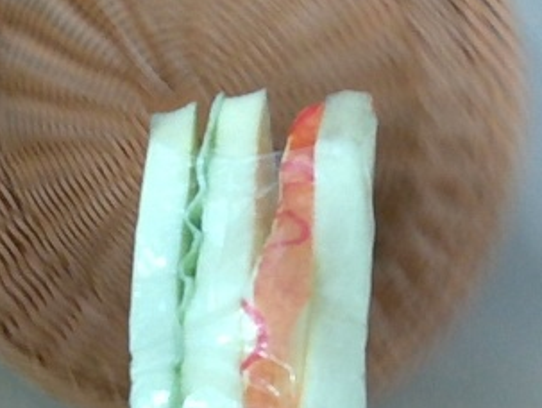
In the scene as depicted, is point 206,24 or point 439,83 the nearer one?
point 439,83

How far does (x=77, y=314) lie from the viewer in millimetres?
357

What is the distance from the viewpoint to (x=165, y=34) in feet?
1.096

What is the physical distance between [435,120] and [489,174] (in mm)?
41

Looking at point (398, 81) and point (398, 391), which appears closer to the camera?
point (398, 81)

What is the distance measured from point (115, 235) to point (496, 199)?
192 mm

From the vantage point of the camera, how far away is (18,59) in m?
0.351

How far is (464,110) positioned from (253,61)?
0.327ft

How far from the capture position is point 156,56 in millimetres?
338

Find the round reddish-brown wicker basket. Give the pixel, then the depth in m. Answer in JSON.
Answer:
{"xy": [29, 81], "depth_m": 0.353}

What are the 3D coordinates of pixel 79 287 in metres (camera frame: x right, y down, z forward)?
(-0.099, 0.044, 0.362)

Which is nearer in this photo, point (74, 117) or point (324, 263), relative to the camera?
point (324, 263)

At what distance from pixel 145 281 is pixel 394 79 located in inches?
8.03

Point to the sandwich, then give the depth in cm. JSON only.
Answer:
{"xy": [253, 385], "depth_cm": 12.1}

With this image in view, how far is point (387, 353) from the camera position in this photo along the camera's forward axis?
29.6 cm

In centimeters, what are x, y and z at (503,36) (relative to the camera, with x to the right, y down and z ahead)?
(8.6, -6.1, 25.5)

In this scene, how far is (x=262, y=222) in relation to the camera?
0.136 meters

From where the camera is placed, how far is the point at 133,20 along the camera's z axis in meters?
0.336

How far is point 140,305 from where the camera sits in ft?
0.438
